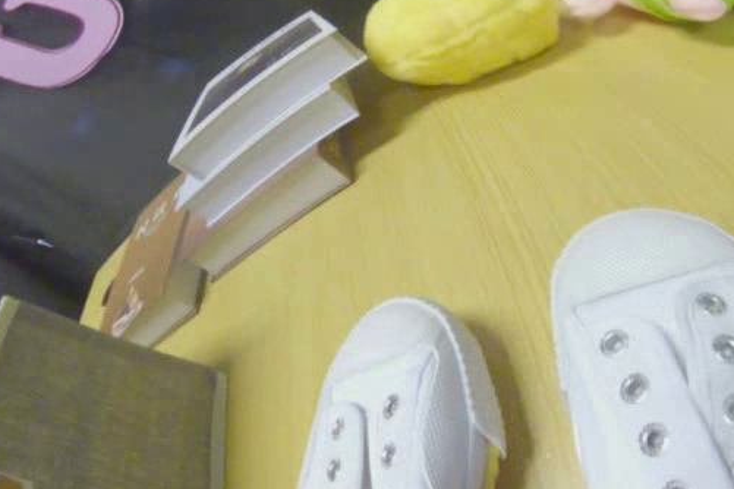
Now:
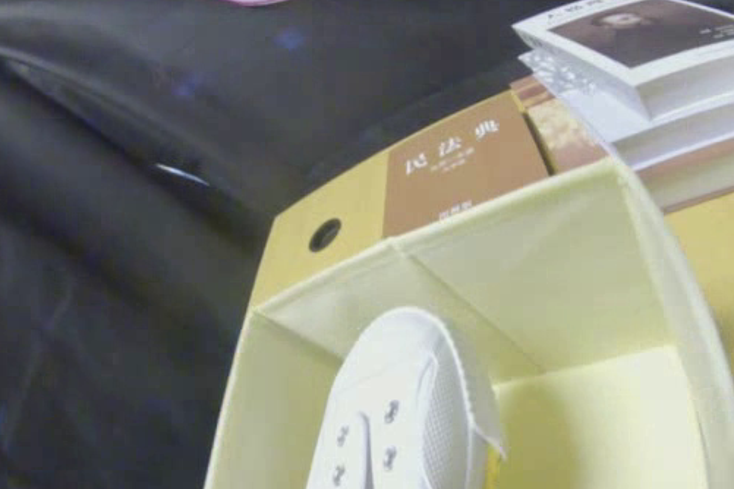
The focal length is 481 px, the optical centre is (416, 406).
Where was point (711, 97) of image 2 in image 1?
[247, 140]
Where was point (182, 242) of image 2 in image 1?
[27, 302]
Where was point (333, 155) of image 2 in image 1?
[134, 212]
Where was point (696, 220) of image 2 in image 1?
[265, 254]
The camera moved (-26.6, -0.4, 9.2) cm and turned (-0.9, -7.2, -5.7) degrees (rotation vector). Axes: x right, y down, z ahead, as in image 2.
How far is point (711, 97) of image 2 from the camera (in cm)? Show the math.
In image 1: (247, 140)
Lens distortion: too large to triangulate
Depth by eye ≈ 21.1 cm
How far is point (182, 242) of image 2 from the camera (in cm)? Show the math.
In image 1: (27, 302)
Lens distortion: too large to triangulate
Depth by eye ≈ 72.0 cm
